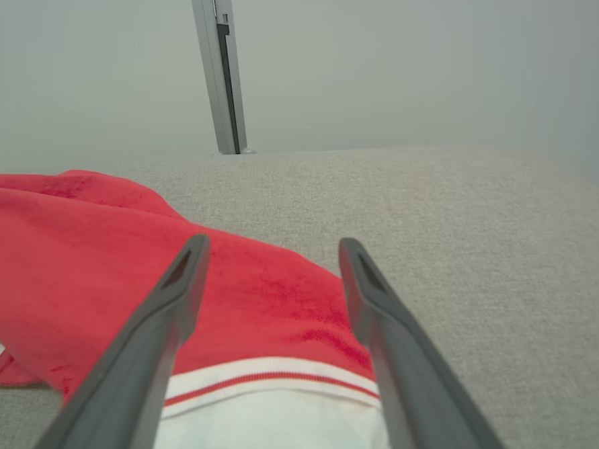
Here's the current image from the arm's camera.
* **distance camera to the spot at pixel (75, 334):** 14.6 cm.
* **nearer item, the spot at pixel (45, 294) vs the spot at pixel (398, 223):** The spot at pixel (45, 294).
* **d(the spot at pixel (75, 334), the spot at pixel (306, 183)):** 24.3 cm.
